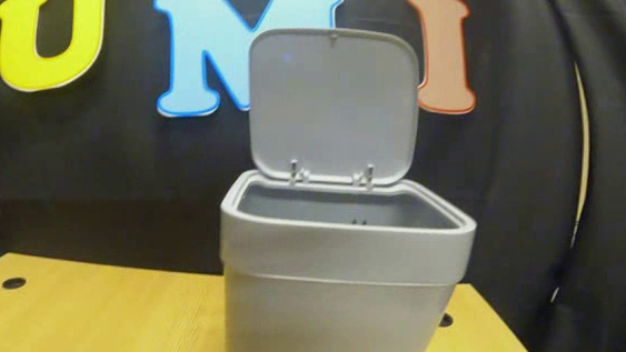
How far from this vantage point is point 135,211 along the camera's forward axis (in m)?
0.614

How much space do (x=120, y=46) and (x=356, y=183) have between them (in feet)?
1.647

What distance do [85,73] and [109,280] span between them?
463mm

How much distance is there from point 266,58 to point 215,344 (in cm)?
41.0

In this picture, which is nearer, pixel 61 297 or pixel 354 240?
pixel 354 240

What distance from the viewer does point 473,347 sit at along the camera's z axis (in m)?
0.505

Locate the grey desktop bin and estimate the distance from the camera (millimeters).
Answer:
(341,300), 237 millimeters

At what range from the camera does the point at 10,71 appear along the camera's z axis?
496 millimetres

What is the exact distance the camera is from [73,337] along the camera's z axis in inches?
13.67

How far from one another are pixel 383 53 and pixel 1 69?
2.315 ft

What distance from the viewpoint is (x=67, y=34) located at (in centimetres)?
52.0

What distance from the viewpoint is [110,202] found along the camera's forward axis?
1.976 feet

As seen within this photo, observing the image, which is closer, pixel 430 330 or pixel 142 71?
pixel 430 330

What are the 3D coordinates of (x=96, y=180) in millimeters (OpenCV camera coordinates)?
(-413, -2, 588)

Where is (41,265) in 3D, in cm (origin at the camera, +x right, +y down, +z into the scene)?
(-54.5, 19.9, 53.7)

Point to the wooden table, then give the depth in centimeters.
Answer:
(91, 344), 34.2 centimeters

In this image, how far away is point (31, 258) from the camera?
1.843 ft

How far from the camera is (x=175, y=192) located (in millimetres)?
618

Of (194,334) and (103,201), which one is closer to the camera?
(194,334)
